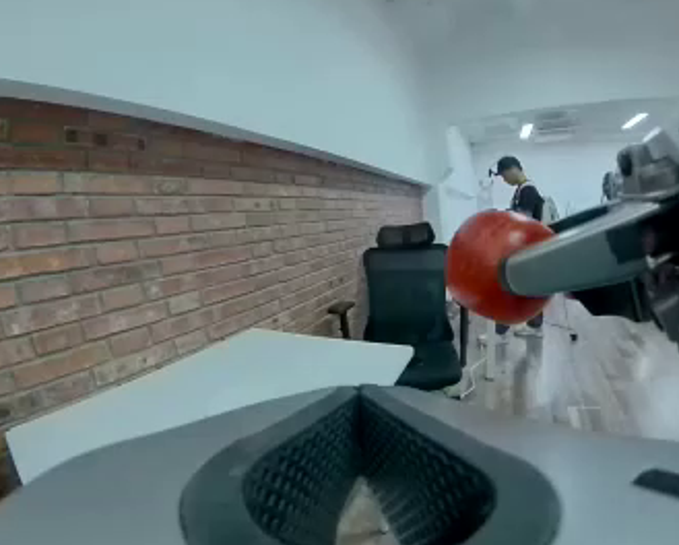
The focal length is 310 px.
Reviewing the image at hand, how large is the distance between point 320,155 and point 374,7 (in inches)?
58.23

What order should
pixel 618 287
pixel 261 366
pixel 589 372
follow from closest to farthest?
pixel 618 287 < pixel 261 366 < pixel 589 372

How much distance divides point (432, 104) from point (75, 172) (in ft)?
10.498

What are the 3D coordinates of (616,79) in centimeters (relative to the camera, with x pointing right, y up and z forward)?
(260.7, 179.2, 197.8)

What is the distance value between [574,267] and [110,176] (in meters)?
0.885

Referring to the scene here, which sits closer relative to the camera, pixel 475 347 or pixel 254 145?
pixel 254 145

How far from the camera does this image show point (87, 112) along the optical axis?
577 mm

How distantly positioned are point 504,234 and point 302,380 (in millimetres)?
629

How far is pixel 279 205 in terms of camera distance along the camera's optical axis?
121.9 cm

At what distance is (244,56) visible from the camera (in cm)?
84.6

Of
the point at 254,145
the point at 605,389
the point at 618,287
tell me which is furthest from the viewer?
the point at 605,389

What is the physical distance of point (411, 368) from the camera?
1.296 metres

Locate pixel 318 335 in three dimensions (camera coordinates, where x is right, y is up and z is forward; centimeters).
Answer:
(-9.9, -29.9, 146.9)

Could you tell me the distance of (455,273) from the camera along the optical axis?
0.179 meters

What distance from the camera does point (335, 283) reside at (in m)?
1.603

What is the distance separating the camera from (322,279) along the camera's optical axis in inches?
59.25

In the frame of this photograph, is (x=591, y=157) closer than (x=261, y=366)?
No

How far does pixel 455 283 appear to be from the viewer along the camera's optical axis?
0.180m

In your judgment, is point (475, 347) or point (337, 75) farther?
point (475, 347)

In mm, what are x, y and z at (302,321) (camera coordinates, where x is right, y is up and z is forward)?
(-162, -212, 1353)

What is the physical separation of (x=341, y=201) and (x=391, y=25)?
5.651ft

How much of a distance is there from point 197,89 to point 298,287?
0.847 m

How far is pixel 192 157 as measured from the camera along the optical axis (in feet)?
2.823
